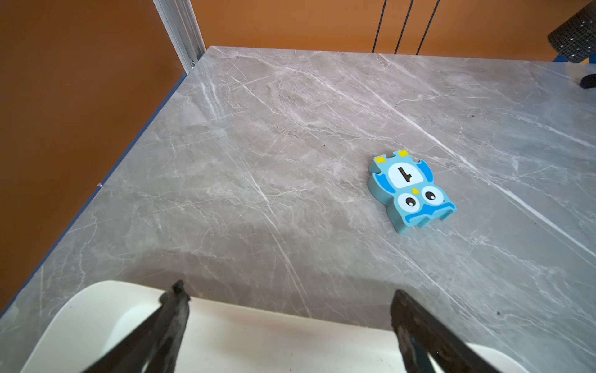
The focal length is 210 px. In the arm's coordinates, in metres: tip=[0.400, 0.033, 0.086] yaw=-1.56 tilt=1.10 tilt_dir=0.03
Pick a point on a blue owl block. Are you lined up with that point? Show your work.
Blue owl block: at (402, 185)
Where the gripper would land if lowered vertically: (295, 318)
Offset right in the picture ≈ 0.098 m
Offset up in the picture ≈ 0.093 m
Picture right, in the arm's axes = (cos(yaw), sin(yaw)) = (cos(-1.56), sin(-1.56)) = (0.011, -1.000)
Picture up, in the arm's axes = (-sin(yaw), cos(yaw)) = (1.000, 0.011)
Move = offset right × picture right + offset up × picture up = 0.098 × (0.011, -1.000) + 0.093 × (1.000, 0.011) = (0.094, -0.097) m
Target = tip + move = (0.400, 0.033) + (0.094, -0.097) = (0.494, -0.064) m
Length of the move = √(0.094² + (-0.097)²) = 0.135 m
Lined up (within 0.02 m)? 0.135 ≥ 0.02, so no
